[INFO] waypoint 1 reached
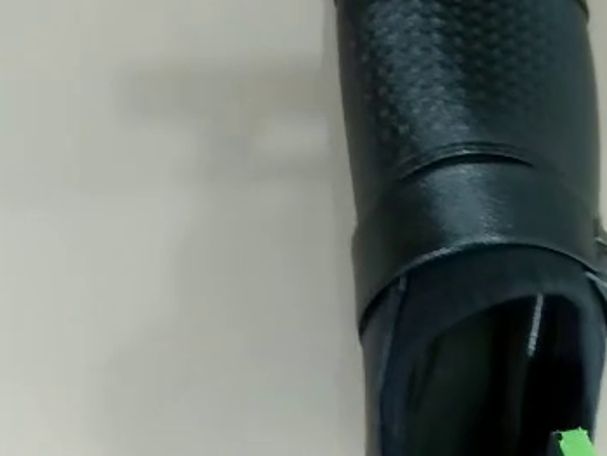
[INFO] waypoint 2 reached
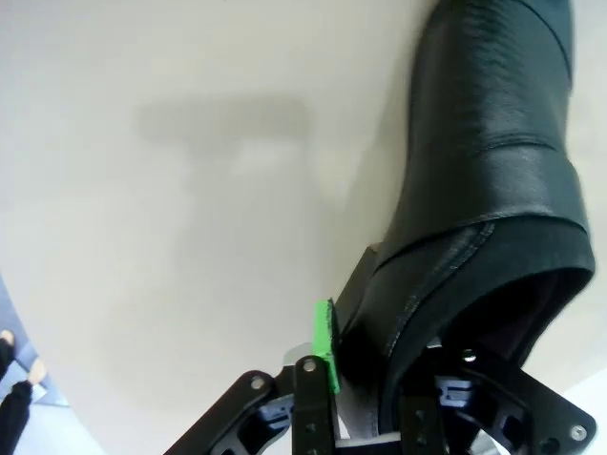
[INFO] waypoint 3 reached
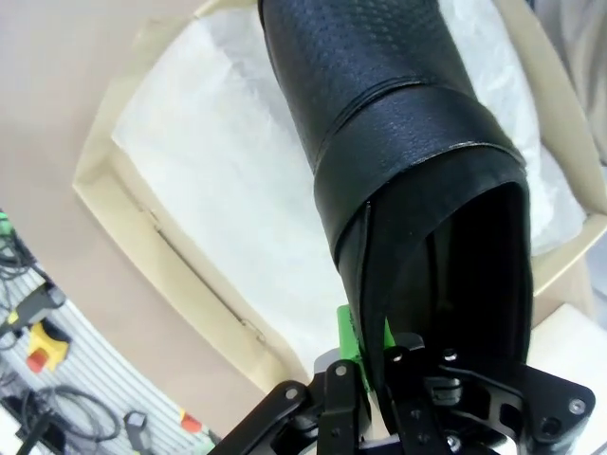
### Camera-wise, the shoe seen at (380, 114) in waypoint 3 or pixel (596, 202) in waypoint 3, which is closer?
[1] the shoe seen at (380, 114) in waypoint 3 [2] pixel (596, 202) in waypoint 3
[1] the shoe seen at (380, 114) in waypoint 3

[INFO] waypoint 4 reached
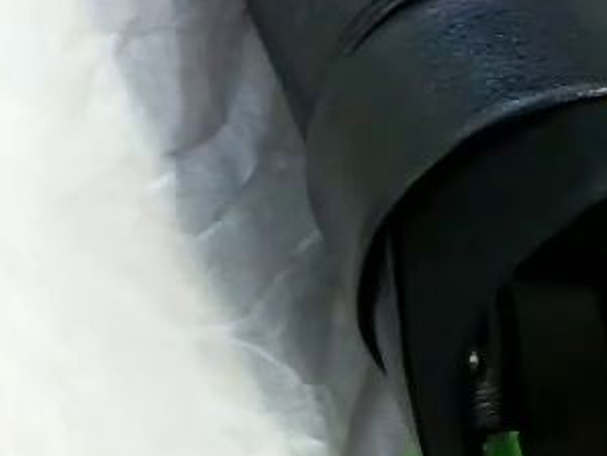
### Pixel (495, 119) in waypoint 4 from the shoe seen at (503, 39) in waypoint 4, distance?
12 mm

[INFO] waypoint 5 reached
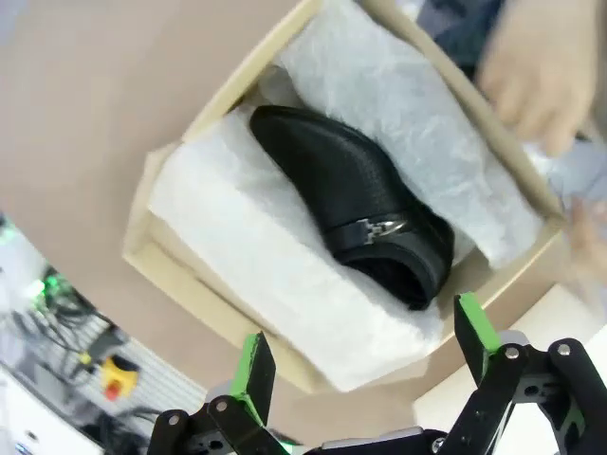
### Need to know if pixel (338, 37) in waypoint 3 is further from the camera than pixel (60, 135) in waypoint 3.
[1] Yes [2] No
[2] No

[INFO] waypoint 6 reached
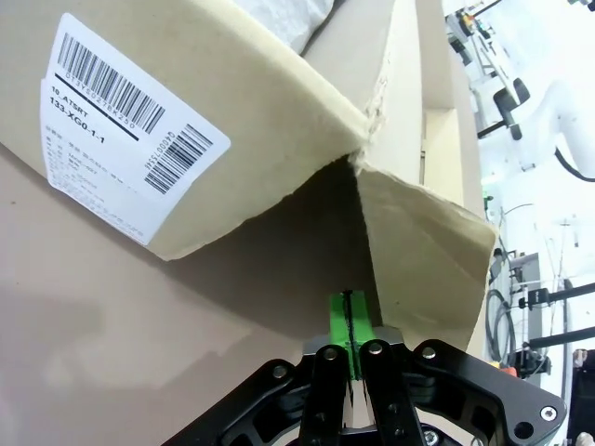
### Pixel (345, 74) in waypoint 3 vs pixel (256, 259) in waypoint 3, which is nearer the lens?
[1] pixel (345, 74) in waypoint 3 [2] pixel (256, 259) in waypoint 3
[1] pixel (345, 74) in waypoint 3

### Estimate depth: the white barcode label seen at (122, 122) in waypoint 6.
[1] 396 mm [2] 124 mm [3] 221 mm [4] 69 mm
[4] 69 mm

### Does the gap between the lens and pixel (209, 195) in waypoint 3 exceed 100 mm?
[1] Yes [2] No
[1] Yes

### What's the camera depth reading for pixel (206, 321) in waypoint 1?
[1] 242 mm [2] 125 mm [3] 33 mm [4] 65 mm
[1] 242 mm

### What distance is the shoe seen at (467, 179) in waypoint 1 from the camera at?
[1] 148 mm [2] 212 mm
[1] 148 mm

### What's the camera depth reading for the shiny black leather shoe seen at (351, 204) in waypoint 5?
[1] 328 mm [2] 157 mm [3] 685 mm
[1] 328 mm

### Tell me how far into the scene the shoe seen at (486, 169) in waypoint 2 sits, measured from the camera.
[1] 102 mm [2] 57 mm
[1] 102 mm

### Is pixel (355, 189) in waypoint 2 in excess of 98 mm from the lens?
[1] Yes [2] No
[1] Yes

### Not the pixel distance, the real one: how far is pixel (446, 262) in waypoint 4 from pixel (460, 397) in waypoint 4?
19 mm

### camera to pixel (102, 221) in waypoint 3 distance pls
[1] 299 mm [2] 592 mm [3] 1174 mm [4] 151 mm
[1] 299 mm

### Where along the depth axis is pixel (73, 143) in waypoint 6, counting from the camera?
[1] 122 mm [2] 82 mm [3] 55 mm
[2] 82 mm

